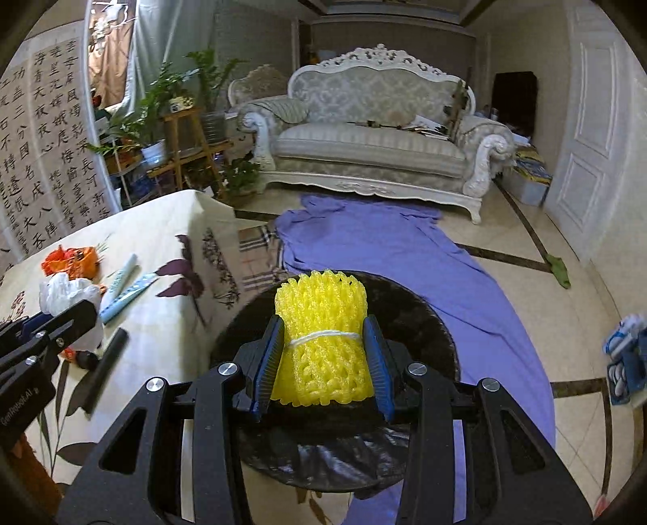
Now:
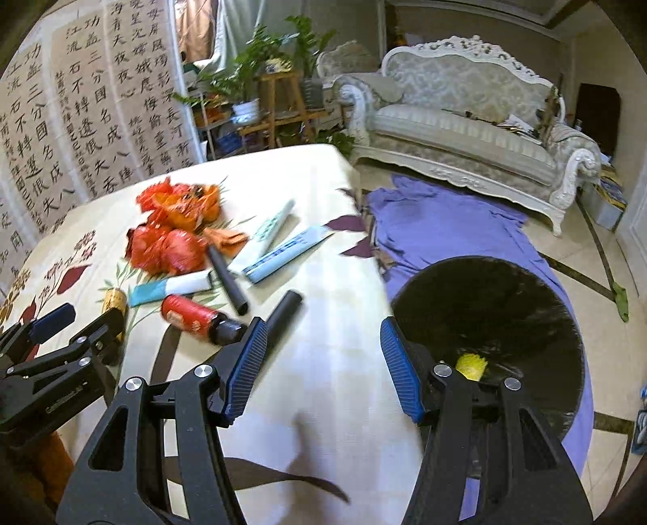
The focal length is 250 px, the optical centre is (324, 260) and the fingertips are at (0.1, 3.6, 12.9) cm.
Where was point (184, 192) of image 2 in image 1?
[71, 256]
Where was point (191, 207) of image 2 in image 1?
[74, 269]
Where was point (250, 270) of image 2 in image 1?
[100, 315]
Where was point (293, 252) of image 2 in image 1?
[127, 297]
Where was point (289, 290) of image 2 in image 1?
[120, 328]
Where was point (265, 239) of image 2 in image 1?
[114, 290]
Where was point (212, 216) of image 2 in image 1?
[91, 273]
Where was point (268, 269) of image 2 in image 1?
[110, 314]
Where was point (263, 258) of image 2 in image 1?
[109, 305]
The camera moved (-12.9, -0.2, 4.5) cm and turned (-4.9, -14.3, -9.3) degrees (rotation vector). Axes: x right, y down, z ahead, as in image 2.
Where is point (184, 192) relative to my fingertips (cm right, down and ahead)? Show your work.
Same point in image 1: (71, 256)
Lens distortion: too large to triangulate
Estimated depth ≈ 24.8 cm
Right of the camera ≈ -16.2 cm
Down from the camera ≈ -8.0 cm
From the fingertips = (right, down, depth) - fingertips = (-16.2, -8.0, 24.8) - (0.1, 3.6, 12.9) = (-16.3, -11.6, 11.9) cm
Between the fingers? no
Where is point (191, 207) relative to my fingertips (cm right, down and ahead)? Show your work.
Same point in image 1: (74, 269)
Lens distortion: too large to triangulate
Estimated depth ≈ 23.0 cm
Right of the camera ≈ -13.8 cm
Down from the camera ≈ -5.5 cm
From the fingertips = (right, down, depth) - fingertips = (-13.8, -5.5, 23.0) - (0.1, 3.6, 12.9) = (-13.9, -9.1, 10.1) cm
Between the fingers? no
